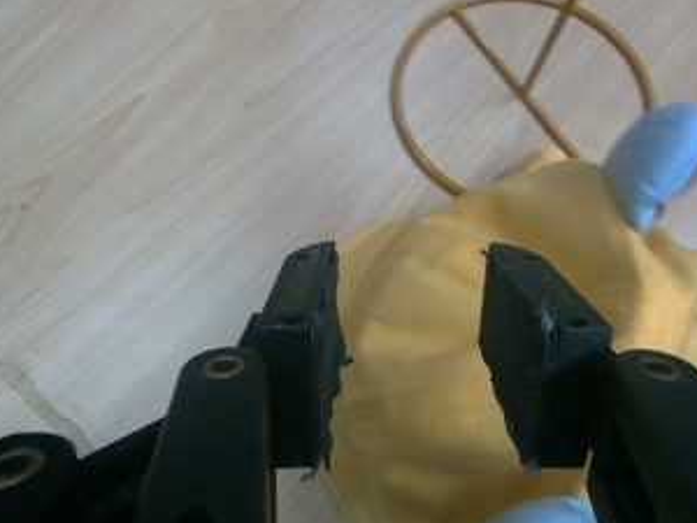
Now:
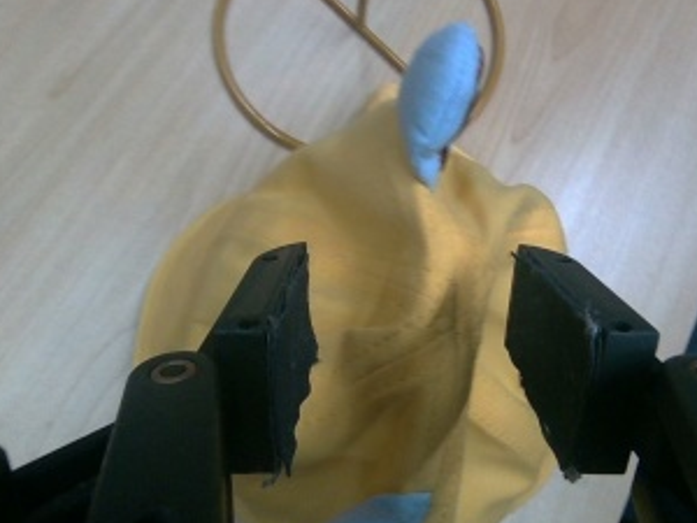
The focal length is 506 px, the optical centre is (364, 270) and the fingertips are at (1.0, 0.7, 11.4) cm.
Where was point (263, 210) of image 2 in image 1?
[442, 233]
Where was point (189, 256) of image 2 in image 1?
[351, 263]
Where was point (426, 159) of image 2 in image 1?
[646, 208]
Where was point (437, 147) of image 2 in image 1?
[659, 200]
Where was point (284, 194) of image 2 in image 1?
[463, 222]
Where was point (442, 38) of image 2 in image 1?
[681, 111]
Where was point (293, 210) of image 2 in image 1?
[474, 237]
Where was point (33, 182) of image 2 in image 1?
[217, 176]
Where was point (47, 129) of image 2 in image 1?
[238, 133]
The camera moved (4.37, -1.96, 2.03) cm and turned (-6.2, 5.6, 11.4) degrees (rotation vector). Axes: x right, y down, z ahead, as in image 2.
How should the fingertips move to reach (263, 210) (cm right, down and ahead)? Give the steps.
Match in image 1: (442, 233)
Lens distortion: small
Without the rotation = (442, 233) rotated by (6.2, -5.6, -11.4) degrees = (379, 168)
Shift in x = 379 − 263 = 116 px
Pixels from centre = 379 − 364 = 15 px
Depth = (focal length × move right − pixels from centre × move ahead) / shift = (506 × 4.37 − 15 × 2.03) / 116 = (2211.22 − 30.45) / 116 = 2180.77 / 116 = 18.8 cm
Right of the camera = (x − centre x) × depth / focal length = (263 − 364) × 18.8 / 506 = -3.8 cm
Down from the camera = (y − centre y) × depth / focal length = (210 − 270) × 18.8 / 506 = -2.2 cm
From the fingertips = (right, down, depth) − fingertips = (-3.8, -2.2, 18.8) − (1.0, 0.7, 11.4) = (-4.8, -2.9, 7.4) cm
Between the fingers? no
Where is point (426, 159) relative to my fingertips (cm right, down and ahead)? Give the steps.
Match in image 1: (646, 208)
Lens distortion: small
Without the rotation = (646, 208) rotated by (6.2, -5.6, -11.4) degrees = (568, 107)
Shift in x = 568 − 426 = 142 px
Pixels from centre = 568 − 364 = 204 px
Depth = (focal length × move right − pixels from centre × move ahead) / shift = (506 × 4.37 − 204 × 2.03) / 142 = (2211.22 − 414.12) / 142 = 1797.1 / 142 = 12.7 cm
Right of the camera = (x − centre x) × depth / focal length = (426 − 364) × 12.7 / 506 = 1.6 cm
Down from the camera = (y − centre y) × depth / focal length = (159 − 270) × 12.7 / 506 = -2.8 cm
From the fingertips = (right, down, depth) − fingertips = (1.6, -2.8, 12.7) − (1.0, 0.7, 11.4) = (0.6, -3.5, 1.3) cm
Between the fingers? no
